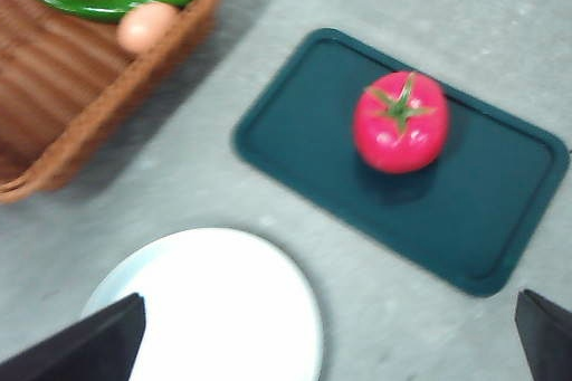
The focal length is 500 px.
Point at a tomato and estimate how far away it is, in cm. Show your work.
Pixel: (402, 117)
Opposite edges: (401, 72), (401, 172)
Apparent size = 172 - 72 = 100 px
Real size ≈ 8.0 cm
Depth = focal length * real size / apparent size = 500 * 8.0 / 100 = 40.0 cm
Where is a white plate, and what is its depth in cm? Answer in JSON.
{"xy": [226, 372], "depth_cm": 38.6}
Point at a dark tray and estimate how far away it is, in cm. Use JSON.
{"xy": [461, 216], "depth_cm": 41.9}
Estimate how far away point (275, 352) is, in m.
0.388
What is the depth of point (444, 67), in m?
0.478
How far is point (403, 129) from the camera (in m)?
0.383
